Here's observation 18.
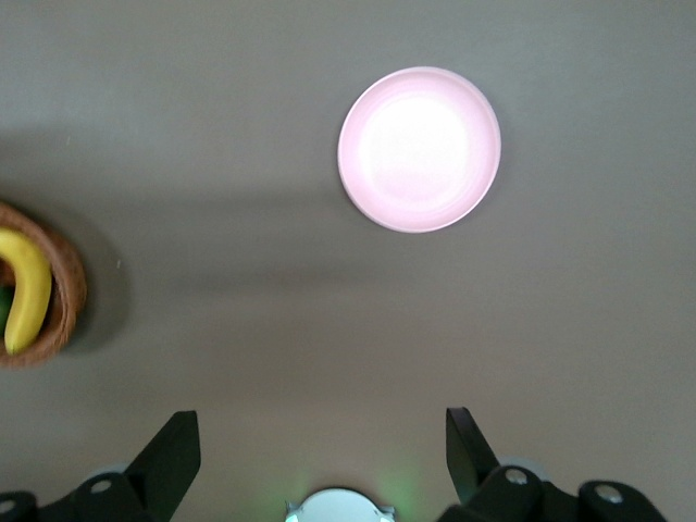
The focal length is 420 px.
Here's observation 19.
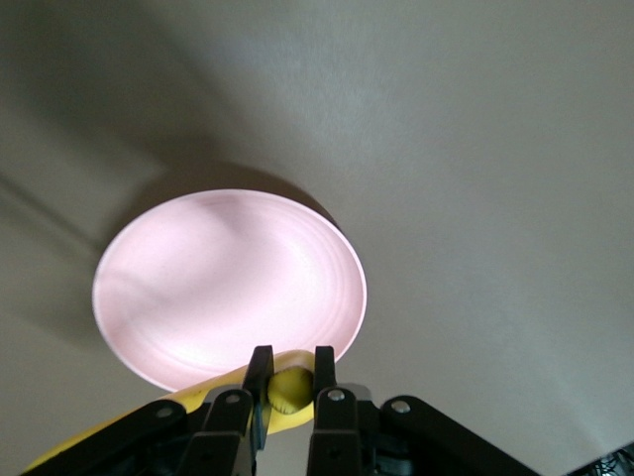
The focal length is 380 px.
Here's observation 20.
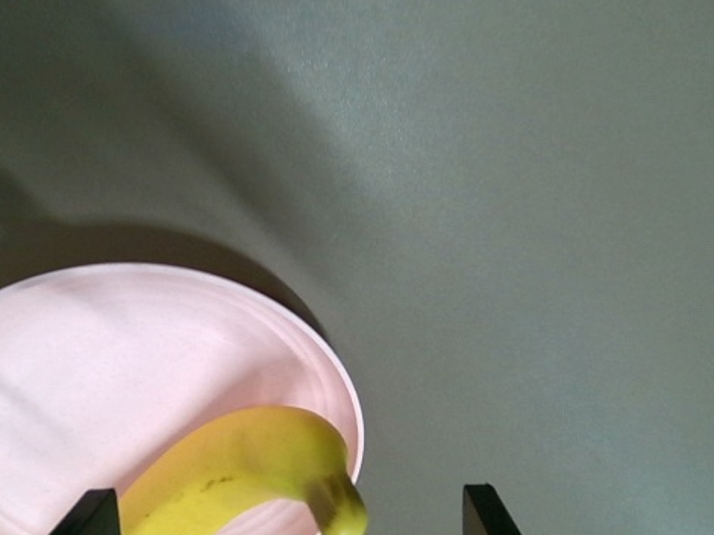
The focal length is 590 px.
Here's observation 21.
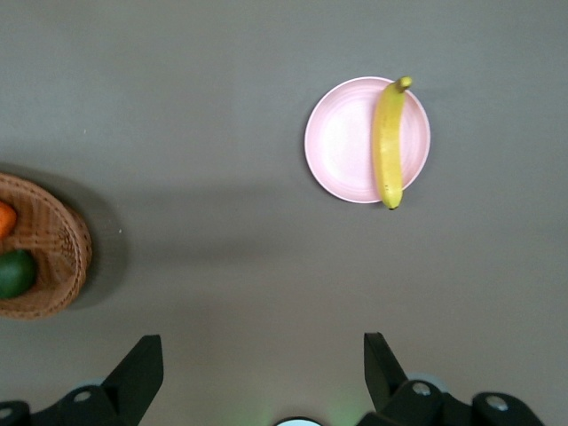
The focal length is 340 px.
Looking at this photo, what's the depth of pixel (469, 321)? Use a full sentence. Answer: The distance from the camera to pixel (469, 321) comes out to 633 millimeters.
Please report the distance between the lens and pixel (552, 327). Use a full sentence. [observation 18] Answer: The z-distance from the camera to pixel (552, 327) is 598 millimeters.
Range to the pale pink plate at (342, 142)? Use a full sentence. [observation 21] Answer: The pale pink plate at (342, 142) has a depth from the camera of 564 millimeters.
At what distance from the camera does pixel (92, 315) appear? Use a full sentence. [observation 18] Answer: Pixel (92, 315) has a depth from the camera of 643 millimeters.
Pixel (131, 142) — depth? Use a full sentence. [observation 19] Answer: From where the picture was taken, pixel (131, 142) is about 241 millimeters away.
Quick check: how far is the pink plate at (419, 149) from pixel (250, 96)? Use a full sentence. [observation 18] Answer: The real-world distance between the pink plate at (419, 149) and pixel (250, 96) is approximately 226 millimeters.
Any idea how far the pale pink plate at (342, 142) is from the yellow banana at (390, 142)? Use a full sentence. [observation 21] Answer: In the real scene, the pale pink plate at (342, 142) and the yellow banana at (390, 142) are separated by 78 millimeters, point to point.
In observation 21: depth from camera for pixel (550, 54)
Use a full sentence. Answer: The camera sees pixel (550, 54) at a depth of 531 millimeters.
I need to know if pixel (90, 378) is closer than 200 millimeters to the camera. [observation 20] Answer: nope
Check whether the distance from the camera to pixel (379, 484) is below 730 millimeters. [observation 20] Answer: yep
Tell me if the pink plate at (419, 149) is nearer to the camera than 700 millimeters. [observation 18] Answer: yep
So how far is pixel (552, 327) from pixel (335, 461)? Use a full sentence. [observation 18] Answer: The real-world distance between pixel (552, 327) and pixel (335, 461) is approximately 402 millimeters.
